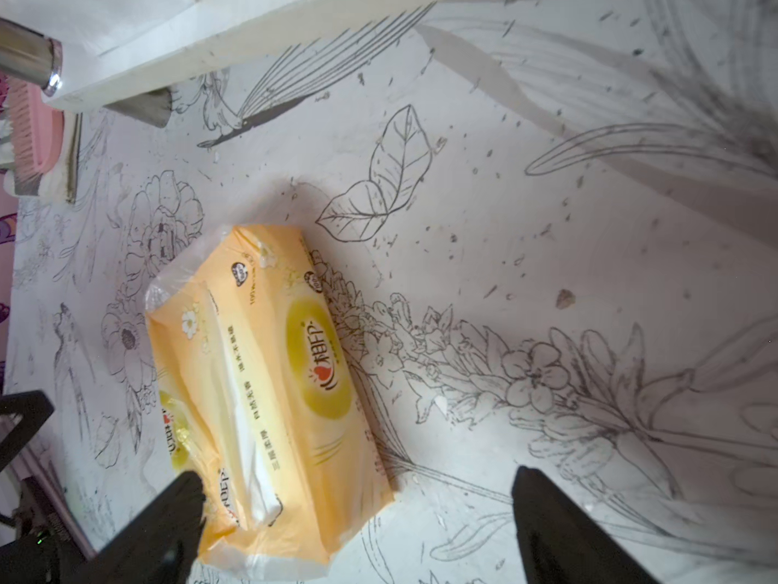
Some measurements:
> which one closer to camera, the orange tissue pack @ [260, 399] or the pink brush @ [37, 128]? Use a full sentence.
Of the orange tissue pack @ [260, 399] and the pink brush @ [37, 128], the one in front from the camera's view is the orange tissue pack.
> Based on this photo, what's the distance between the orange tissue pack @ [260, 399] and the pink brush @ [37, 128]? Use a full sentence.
Between the orange tissue pack @ [260, 399] and the pink brush @ [37, 128], the distance is 43.7 cm.
